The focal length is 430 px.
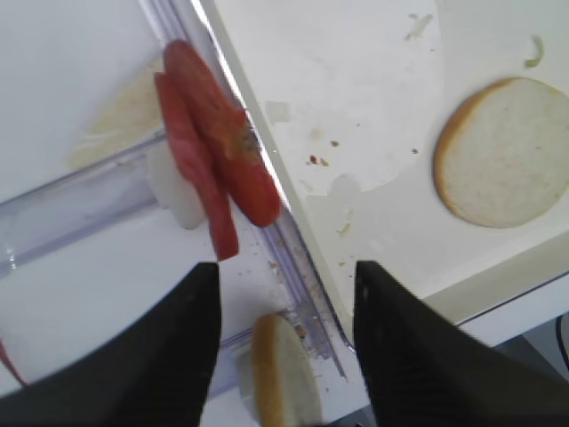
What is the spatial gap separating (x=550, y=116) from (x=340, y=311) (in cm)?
17.3

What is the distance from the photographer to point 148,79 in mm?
221

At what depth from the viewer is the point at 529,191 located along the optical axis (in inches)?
10.97

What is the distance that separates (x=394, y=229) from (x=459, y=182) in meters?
0.05

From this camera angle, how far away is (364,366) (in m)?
0.11

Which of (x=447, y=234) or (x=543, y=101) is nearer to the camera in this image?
(x=543, y=101)

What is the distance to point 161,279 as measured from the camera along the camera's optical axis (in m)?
0.26

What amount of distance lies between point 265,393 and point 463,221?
0.17 m

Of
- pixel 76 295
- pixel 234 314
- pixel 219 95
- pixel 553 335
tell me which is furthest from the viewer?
pixel 553 335

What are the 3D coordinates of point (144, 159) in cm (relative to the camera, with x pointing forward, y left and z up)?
(23.3, 7.5, 1.8)

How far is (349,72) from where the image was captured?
0.780 ft

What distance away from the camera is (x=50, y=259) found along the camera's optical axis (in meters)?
0.24

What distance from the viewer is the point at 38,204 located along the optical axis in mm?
230

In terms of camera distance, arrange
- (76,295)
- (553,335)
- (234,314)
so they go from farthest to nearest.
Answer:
(553,335) → (234,314) → (76,295)

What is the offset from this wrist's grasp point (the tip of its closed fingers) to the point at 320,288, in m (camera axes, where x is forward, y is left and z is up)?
(0.157, -0.021, -0.033)

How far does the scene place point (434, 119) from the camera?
256mm

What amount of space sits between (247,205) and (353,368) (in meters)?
0.17

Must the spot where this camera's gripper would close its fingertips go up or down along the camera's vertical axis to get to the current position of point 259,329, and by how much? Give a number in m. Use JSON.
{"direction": "down", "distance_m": 0.044}

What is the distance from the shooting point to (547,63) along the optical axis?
0.847ft

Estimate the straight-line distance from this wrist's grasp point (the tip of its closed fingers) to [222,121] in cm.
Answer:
9.1

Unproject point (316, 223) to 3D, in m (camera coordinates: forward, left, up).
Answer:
(0.263, -0.018, -0.019)

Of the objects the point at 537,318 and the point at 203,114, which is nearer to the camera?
the point at 203,114

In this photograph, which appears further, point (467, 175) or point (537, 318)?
point (537, 318)

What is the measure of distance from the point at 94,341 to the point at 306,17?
0.723 ft

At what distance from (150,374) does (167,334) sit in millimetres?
14

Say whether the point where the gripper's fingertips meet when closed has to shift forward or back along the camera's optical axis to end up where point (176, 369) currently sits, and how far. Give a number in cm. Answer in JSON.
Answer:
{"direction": "back", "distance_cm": 4.4}

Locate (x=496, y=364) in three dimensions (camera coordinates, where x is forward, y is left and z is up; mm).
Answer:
(69, -33, -27)
